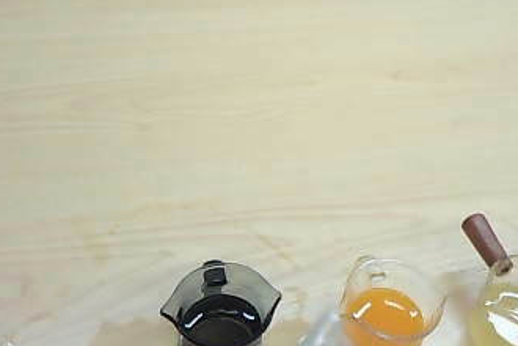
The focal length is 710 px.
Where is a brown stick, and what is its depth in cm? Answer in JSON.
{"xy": [487, 238], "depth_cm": 50.1}
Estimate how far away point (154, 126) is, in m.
0.605
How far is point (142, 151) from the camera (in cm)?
57.8
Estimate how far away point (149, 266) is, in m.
0.494
